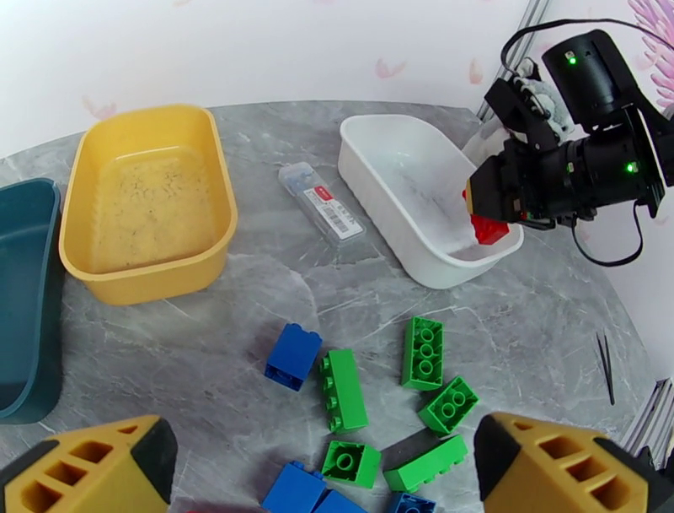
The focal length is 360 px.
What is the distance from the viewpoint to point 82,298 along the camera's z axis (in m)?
0.273

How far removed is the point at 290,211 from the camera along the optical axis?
0.391 meters

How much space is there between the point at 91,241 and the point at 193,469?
9.47 inches

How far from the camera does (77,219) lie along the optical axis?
0.882ft

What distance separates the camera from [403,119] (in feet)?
1.498

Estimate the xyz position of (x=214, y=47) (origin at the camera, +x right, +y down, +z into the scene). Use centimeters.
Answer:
(-16.1, -30.6, 41.1)

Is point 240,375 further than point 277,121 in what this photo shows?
No

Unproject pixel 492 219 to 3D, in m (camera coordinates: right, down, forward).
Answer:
(0.147, -0.040, 0.289)

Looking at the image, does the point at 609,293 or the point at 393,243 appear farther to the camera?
the point at 609,293

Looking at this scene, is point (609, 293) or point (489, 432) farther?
point (609, 293)

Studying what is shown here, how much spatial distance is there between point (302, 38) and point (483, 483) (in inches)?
21.89

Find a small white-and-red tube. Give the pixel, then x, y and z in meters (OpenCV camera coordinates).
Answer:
[324, 202], at (-0.003, -0.067, 0.384)

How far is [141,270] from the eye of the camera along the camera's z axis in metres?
0.236

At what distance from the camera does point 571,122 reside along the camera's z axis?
1.137 ft

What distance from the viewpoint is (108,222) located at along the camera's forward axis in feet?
1.060

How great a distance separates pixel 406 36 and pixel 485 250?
39.1 cm

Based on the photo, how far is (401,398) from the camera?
0.955 feet

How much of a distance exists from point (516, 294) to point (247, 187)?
1.156ft
